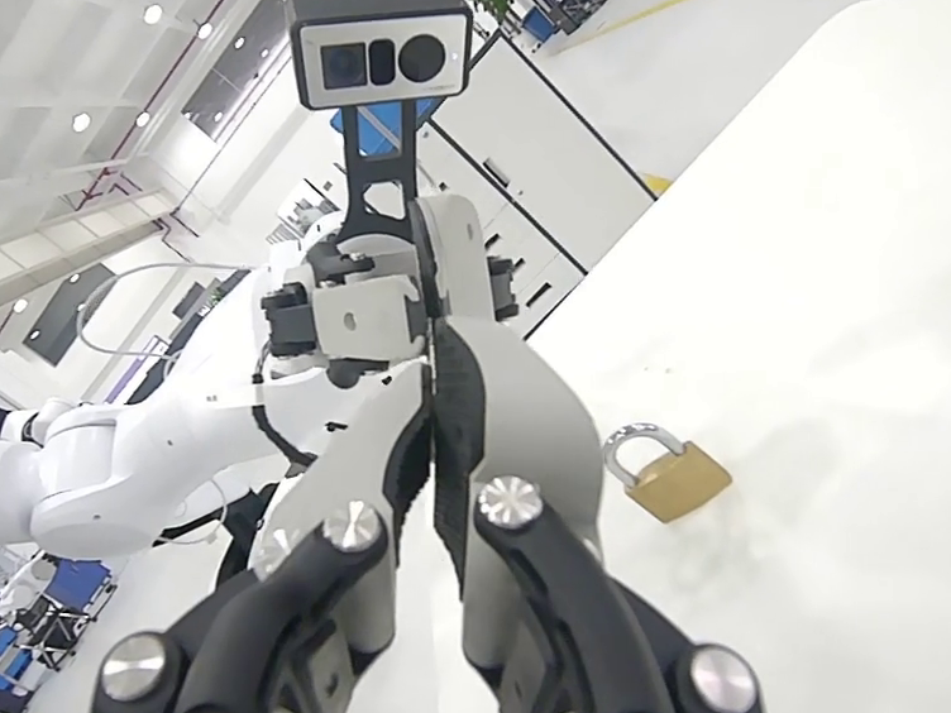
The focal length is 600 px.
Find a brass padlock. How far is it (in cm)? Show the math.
Location: (679, 479)
Endpoints: (635, 502), (684, 441)
Size in the image = √((684 − 635)² + (502 − 441)²) = 78 px
Physical size ≈ 4.2 cm
Distance = focal length × physical size ÷ size in the image = 600 × 4.2 ÷ 78 = 32.3 cm
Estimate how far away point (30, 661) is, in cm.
499.6
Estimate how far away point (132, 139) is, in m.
5.935
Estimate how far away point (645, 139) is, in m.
2.956
